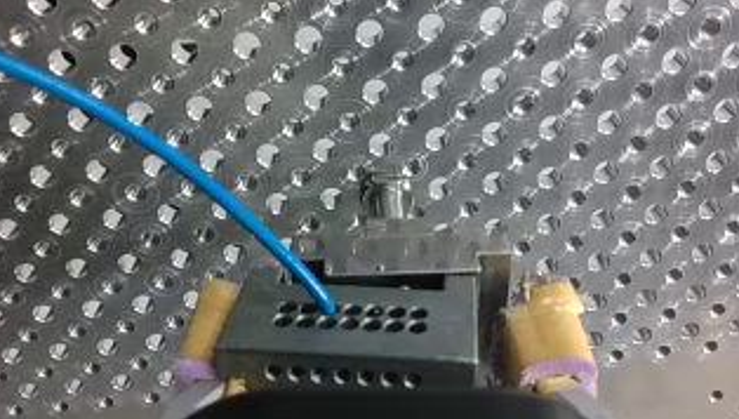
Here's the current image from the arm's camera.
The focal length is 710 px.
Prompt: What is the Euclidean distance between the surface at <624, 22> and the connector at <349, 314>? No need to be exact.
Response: 0.16 metres

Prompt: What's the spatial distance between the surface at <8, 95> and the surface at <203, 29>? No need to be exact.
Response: 0.07 metres

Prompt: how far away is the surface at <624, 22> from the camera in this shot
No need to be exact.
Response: 0.23 metres

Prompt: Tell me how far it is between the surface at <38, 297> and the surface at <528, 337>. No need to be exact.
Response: 0.23 metres

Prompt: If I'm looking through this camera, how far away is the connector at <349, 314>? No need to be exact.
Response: 0.11 metres

